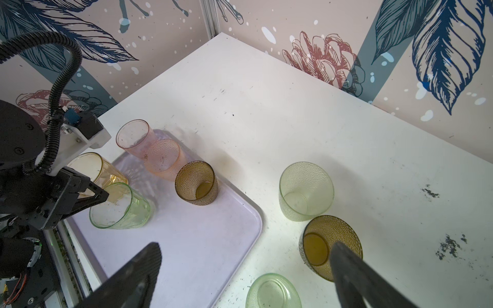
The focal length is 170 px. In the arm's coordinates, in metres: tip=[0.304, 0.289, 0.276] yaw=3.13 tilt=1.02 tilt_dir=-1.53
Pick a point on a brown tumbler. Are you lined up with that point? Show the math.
Brown tumbler: at (195, 183)
Spot straight below the gripper: (258, 260)
Error right in the image ≈ -0.129 m
Error up in the image ≈ 0.137 m
Image right, in the arm's axes = (cos(yaw), sin(yaw)) = (cos(3.13), sin(3.13)) = (-1.000, 0.012)
Image up, in the arm's axes = (-sin(yaw), cos(yaw)) = (-0.012, -1.000)
Move = error right × image right + error up × image up = -0.129 × (-1.000, 0.012) + 0.137 × (-0.012, -1.000) = (0.127, -0.139) m
Target = tip + move = (0.304, 0.289) + (0.127, -0.139) = (0.431, 0.150) m
Distance to move = √(0.127² + (-0.139)²) = 0.188 m
Lined up (within 0.02 m)? 0.188 ≥ 0.02, so no
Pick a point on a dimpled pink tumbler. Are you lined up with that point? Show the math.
Dimpled pink tumbler: at (165, 157)
Spot straight below the gripper: (258, 260)
Error right in the image ≈ -0.203 m
Error up in the image ≈ 0.194 m
Image right, in the arm's axes = (cos(yaw), sin(yaw)) = (cos(3.13), sin(3.13)) = (-1.000, 0.012)
Image up, in the arm's axes = (-sin(yaw), cos(yaw)) = (-0.012, -1.000)
Move = error right × image right + error up × image up = -0.203 × (-1.000, 0.012) + 0.194 × (-0.012, -1.000) = (0.201, -0.196) m
Target = tip + move = (0.304, 0.289) + (0.201, -0.196) = (0.505, 0.093) m
Distance to move = √(0.201² + (-0.196)²) = 0.281 m
Lined up (within 0.02 m)? 0.281 ≥ 0.02, so no
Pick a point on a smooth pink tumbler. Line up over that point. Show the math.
Smooth pink tumbler: at (133, 136)
Spot straight below the gripper: (258, 260)
Error right in the image ≈ -0.292 m
Error up in the image ≈ 0.249 m
Image right, in the arm's axes = (cos(yaw), sin(yaw)) = (cos(3.13), sin(3.13)) = (-1.000, 0.012)
Image up, in the arm's axes = (-sin(yaw), cos(yaw)) = (-0.012, -1.000)
Move = error right × image right + error up × image up = -0.292 × (-1.000, 0.012) + 0.249 × (-0.012, -1.000) = (0.289, -0.253) m
Target = tip + move = (0.304, 0.289) + (0.289, -0.253) = (0.593, 0.036) m
Distance to move = √(0.289² + (-0.253)²) = 0.384 m
Already lined up (within 0.02 m)? 0.384 ≥ 0.02, so no
